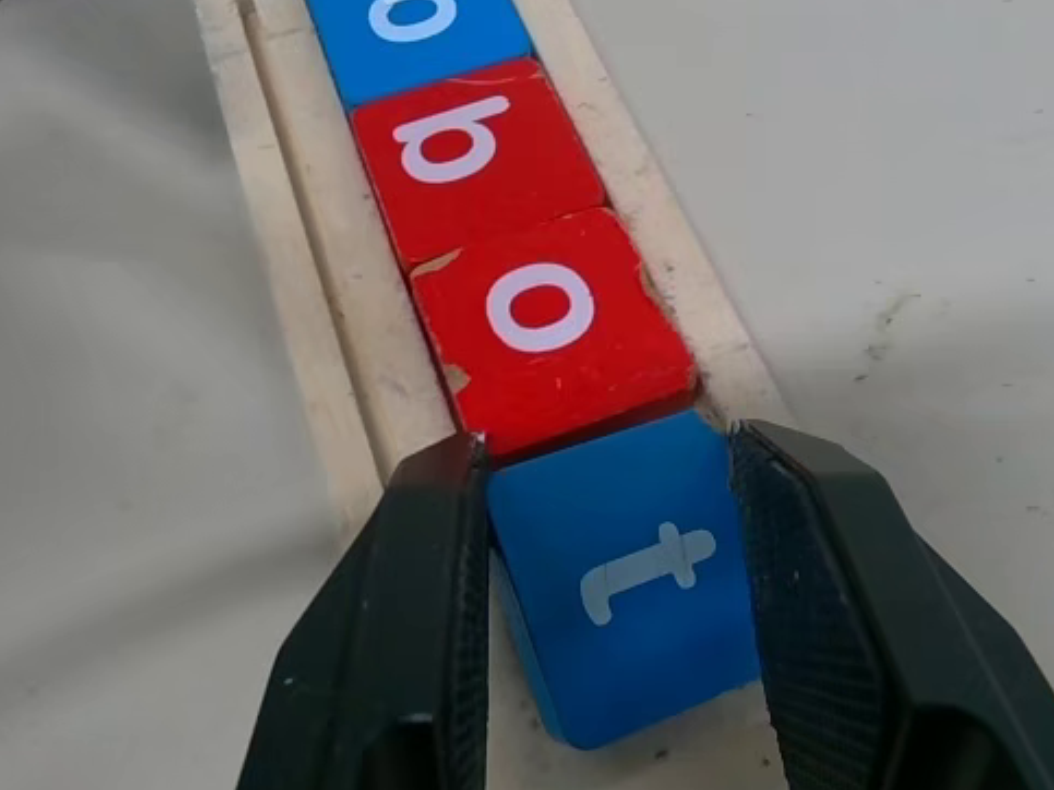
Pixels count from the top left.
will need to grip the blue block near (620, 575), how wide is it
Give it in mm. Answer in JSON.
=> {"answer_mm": 27}
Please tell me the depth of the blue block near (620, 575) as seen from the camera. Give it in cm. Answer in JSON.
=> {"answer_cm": 9.4}
